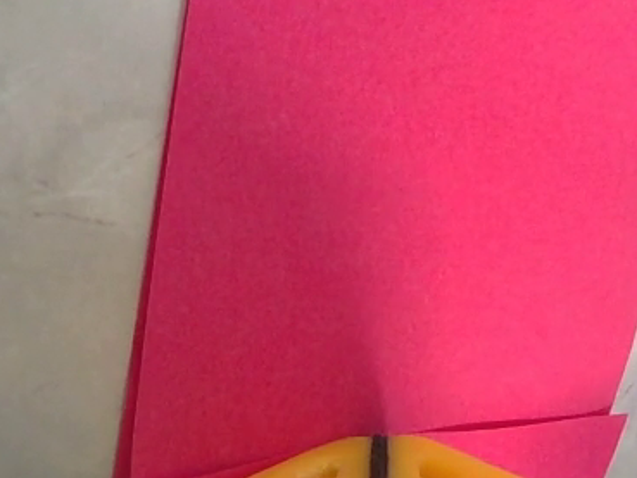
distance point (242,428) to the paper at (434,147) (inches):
1.6
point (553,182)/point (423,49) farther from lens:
point (553,182)
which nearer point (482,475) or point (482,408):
point (482,475)
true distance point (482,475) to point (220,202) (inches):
1.7
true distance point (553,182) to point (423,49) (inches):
1.4
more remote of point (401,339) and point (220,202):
point (401,339)
